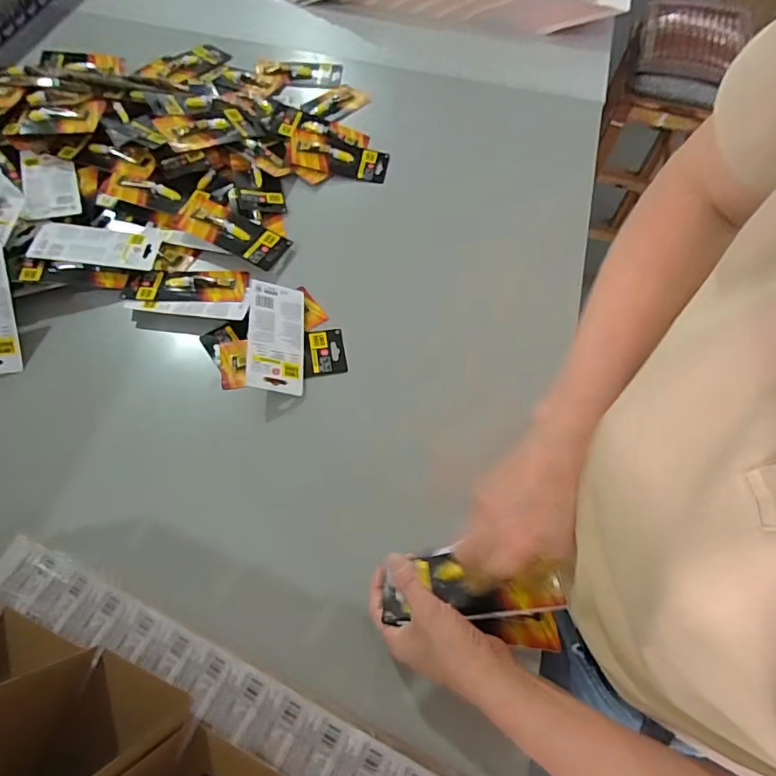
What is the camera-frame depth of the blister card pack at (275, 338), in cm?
59.1
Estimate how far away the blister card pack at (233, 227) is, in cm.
66.5
